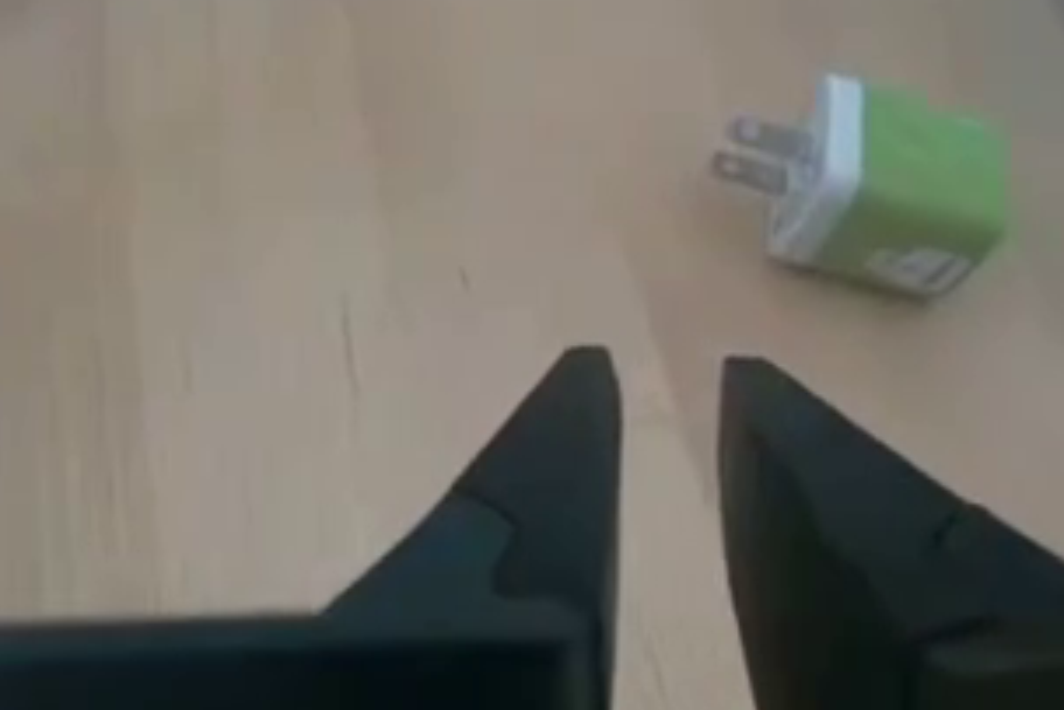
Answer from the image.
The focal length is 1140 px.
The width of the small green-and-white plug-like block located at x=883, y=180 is 3.8 cm.
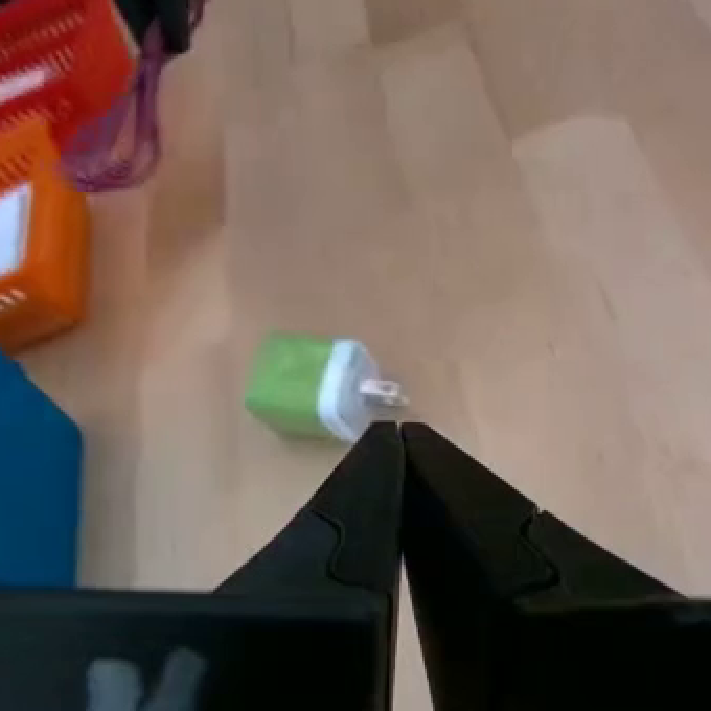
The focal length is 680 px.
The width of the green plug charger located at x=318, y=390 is 3.5 cm.
